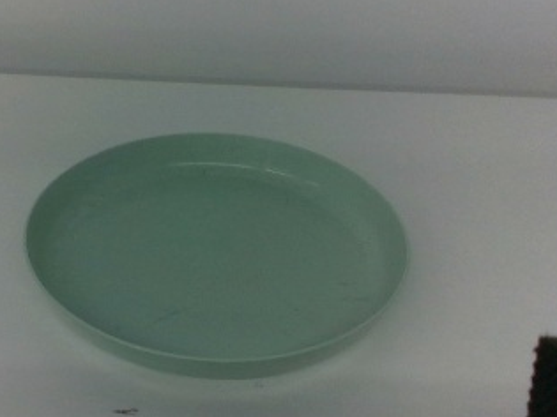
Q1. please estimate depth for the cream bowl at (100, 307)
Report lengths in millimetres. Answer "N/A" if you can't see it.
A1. N/A

Q2. What depth would a depth sensor at the camera report for the point at (207, 288)? Report lengths in millimetres.
A2. About 388 millimetres

Q3. How far does the green bowl at (218, 251) lie from the point of view of this shot? Report lengths in millimetres. Answer "N/A" if you can't see it.
A3. About 413 millimetres

Q4. What's the depth of the point at (22, 253) in this frame? Report lengths in millimetres.
A4. About 395 millimetres

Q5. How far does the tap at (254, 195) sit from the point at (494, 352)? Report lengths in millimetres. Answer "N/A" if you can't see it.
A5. N/A

